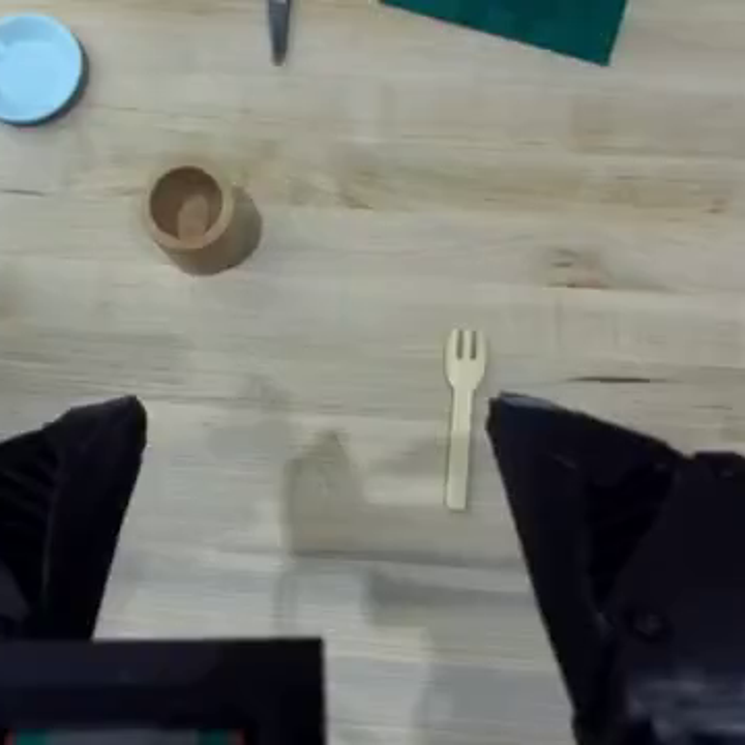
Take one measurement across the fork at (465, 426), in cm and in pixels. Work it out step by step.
Actual size ≈ 11.3 cm
Opposite edges: (465, 330), (465, 510)
Size in the image = 510 - 330 = 180 px
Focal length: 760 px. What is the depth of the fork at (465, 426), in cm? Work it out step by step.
Depth = focal length * actual size / size in the image = 760 * 11.3 / 180 = 47.7 cm
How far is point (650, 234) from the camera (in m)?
0.49
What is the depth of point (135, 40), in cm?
52.4
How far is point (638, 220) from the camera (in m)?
0.49
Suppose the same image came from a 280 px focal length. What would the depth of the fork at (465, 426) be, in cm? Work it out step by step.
Depth = focal length * actual size / size in the image = 280 * 11.3 / 180 = 17.6 cm
